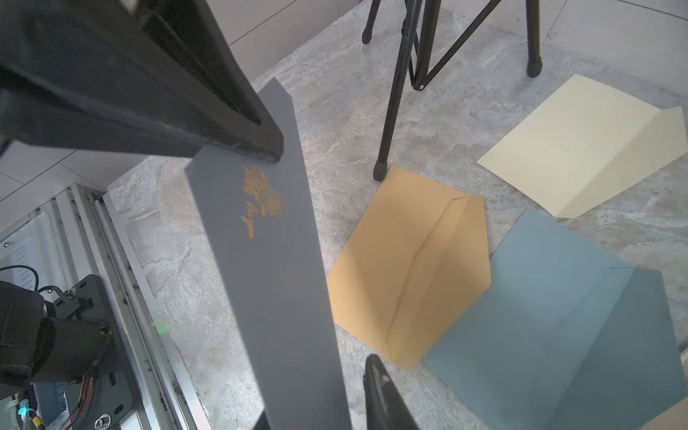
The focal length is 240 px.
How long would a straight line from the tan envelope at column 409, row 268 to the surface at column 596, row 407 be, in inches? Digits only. 7.7
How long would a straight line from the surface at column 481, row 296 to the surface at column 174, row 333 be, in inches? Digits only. 14.9
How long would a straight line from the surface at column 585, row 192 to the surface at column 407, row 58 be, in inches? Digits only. 10.5
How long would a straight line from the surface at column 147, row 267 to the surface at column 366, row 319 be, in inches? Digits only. 12.9
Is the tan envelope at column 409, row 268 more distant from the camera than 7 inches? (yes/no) yes
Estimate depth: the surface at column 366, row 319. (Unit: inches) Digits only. 10.9
